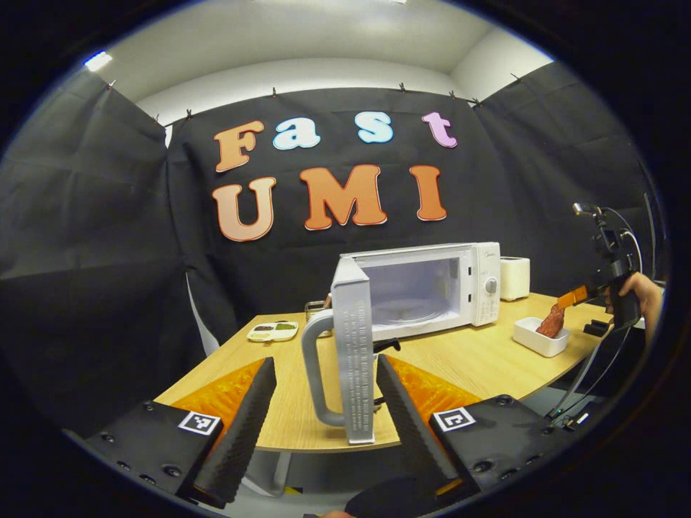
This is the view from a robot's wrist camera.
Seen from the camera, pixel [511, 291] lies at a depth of sixty-seven centimetres.
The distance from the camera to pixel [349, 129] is one hundred centimetres.
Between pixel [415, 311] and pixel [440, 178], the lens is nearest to pixel [415, 311].
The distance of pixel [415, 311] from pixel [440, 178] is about eighty-one centimetres.
